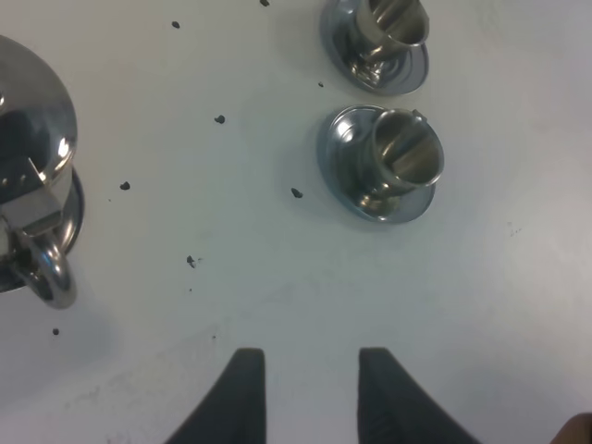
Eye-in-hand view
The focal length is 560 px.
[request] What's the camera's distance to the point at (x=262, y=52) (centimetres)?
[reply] Maybe 39 centimetres.
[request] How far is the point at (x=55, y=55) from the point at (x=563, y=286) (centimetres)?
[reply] 40 centimetres
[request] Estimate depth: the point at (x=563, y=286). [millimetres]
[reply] That's 444 millimetres.
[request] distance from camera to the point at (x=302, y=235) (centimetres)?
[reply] 36 centimetres from the camera.
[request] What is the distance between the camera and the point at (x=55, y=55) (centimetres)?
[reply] About 33 centimetres from the camera.
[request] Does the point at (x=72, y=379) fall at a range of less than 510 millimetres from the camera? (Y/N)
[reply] Y
